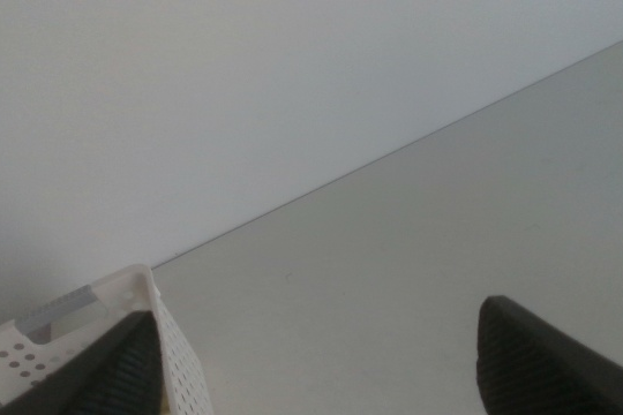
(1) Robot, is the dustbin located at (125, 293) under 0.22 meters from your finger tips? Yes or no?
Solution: No.
